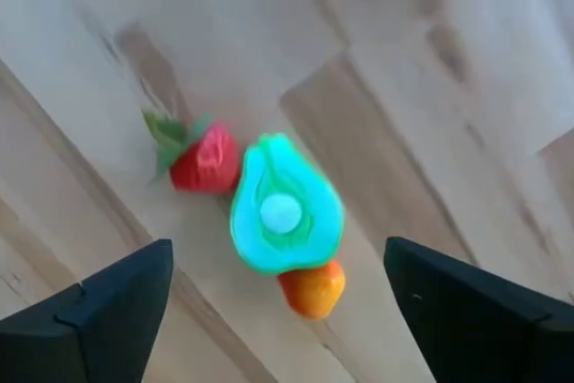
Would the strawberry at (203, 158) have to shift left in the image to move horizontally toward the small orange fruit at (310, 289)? No.
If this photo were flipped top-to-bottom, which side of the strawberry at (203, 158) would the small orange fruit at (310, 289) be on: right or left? Right.
